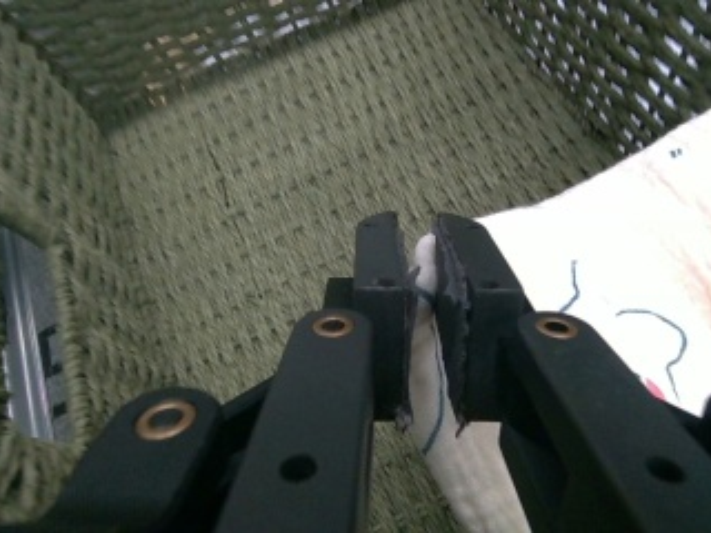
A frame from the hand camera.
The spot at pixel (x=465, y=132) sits 264 mm from the camera.
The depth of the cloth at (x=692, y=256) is 115 mm.
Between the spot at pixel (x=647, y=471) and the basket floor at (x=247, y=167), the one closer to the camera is the spot at pixel (x=647, y=471).
